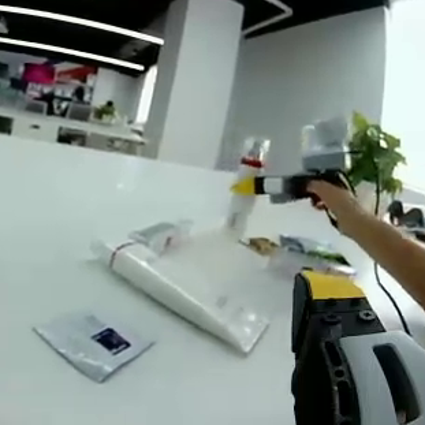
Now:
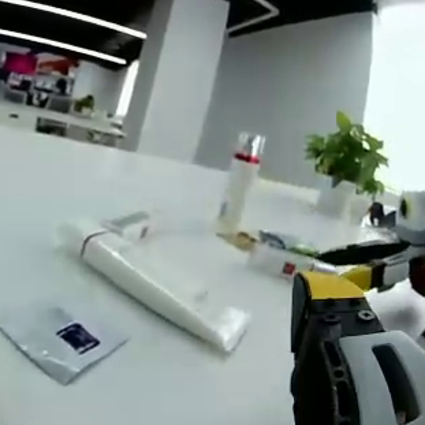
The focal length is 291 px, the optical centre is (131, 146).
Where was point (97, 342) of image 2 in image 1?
[128, 344]
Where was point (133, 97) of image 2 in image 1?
[152, 103]
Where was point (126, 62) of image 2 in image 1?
[144, 67]
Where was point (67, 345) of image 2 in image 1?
[101, 347]
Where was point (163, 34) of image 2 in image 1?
[179, 39]
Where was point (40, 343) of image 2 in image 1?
[77, 346]
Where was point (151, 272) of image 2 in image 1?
[176, 279]
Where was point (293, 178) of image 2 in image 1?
hidden
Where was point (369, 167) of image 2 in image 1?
[388, 166]
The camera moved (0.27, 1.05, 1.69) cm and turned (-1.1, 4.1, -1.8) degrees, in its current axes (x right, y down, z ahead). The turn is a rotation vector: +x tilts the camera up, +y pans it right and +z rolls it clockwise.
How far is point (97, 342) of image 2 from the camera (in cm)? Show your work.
In image 1: (128, 344)
Lens distortion: too large to triangulate
Depth by eye ≈ 14.8 cm
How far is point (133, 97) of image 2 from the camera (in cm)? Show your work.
In image 1: (152, 103)
Lens distortion: small
Corrected for the turn = (152, 103) rotated by (1.1, -4.1, 1.8) degrees = (133, 98)
Parallax in y = 98 − 97 = 1 px, too small to triangulate
Depth by eye ≈ 335.2 cm
